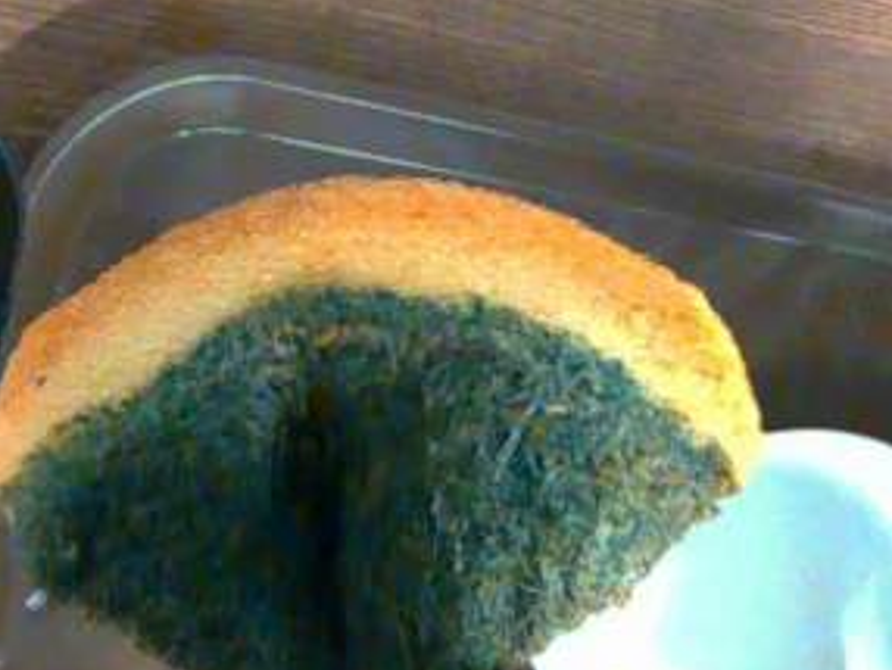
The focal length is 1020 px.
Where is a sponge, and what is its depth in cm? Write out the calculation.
Pixel: (369, 437)
Opposite edges: (120, 627), (608, 237)
Size in the image = sqrt((608 - 120)^2 + (627 - 237)^2) = 625 px
Actual size ≈ 4.7 cm
Depth = focal length * actual size / size in the image = 1020 * 4.7 / 625 = 7.7 cm
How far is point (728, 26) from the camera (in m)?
0.285
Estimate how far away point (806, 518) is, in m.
0.291
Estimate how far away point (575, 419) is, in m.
0.073
